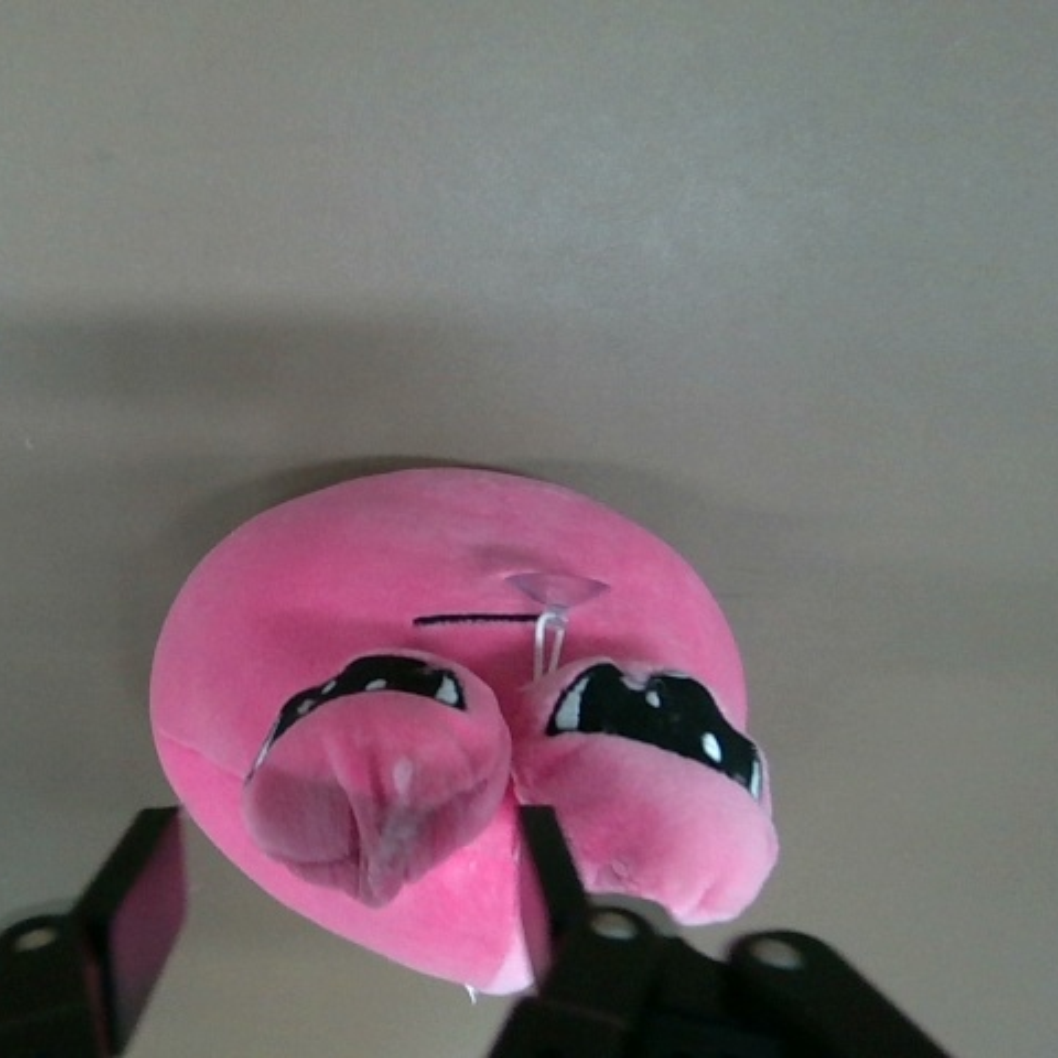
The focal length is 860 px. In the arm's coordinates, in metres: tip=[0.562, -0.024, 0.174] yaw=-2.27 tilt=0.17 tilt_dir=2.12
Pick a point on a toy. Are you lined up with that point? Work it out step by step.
Toy: at (433, 684)
Going straight down, the gripper lands at: (347, 842)
Offset right in the image ≈ 0.016 m
Offset up in the image ≈ 0.025 m
Image right, in the arm's axes = (cos(yaw), sin(yaw)) = (cos(-2.27), sin(-2.27)) = (-0.644, -0.765)
Image up, in the arm's axes = (-sin(yaw), cos(yaw)) = (0.765, -0.644)
Move = offset right * image right + offset up * image up = 0.016 * (-0.644, -0.765) + 0.025 * (0.765, -0.644) = (0.009, -0.028) m
Goal = tip + move = (0.562, -0.024) + (0.009, -0.028) = (0.571, -0.052) m
Distance to move = sqrt(0.009^2 + (-0.028)^2) = 0.029 m
Lined up (within 0.02 m)? 0.029 >= 0.02, so no
